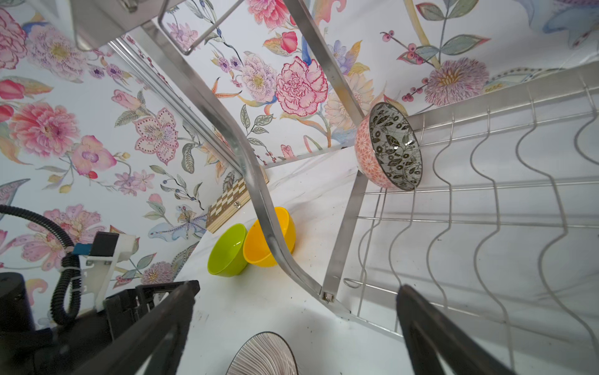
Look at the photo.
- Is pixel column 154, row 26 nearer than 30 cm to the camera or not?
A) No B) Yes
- B
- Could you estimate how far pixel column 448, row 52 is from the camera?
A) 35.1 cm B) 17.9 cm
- A
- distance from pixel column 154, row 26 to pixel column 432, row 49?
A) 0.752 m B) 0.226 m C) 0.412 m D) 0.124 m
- C
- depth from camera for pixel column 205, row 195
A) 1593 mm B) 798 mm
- B
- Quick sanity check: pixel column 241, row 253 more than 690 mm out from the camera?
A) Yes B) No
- B
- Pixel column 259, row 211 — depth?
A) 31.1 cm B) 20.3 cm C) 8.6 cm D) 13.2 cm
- B
